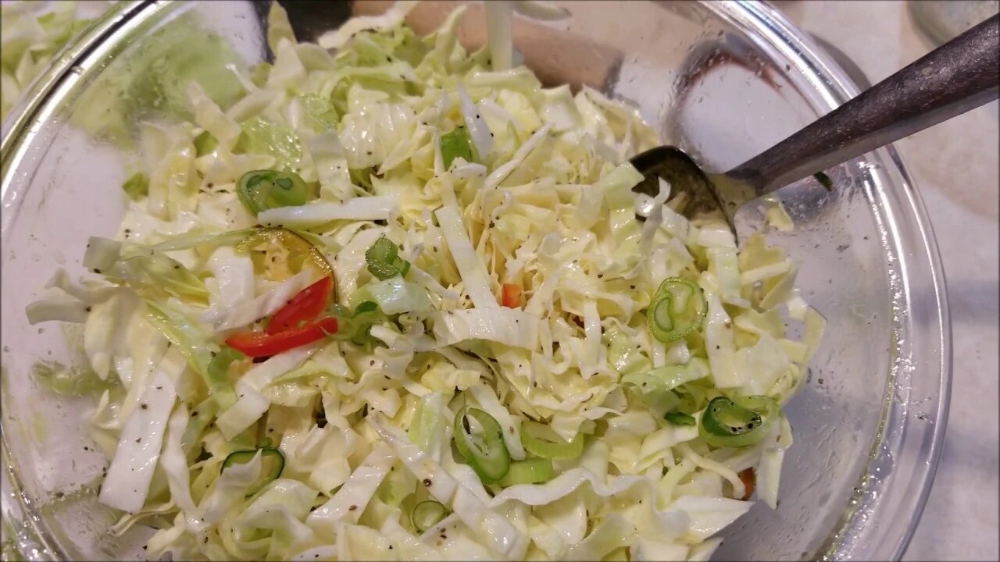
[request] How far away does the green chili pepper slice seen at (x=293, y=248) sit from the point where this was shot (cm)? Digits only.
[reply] 19.7
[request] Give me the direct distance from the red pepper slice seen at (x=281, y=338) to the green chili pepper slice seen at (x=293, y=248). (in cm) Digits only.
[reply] 2.5
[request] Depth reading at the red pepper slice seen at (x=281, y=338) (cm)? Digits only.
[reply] 18.6
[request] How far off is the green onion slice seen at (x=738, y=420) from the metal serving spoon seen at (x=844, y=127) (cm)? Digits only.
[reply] 7.2
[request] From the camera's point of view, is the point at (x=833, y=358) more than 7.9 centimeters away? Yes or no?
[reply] yes
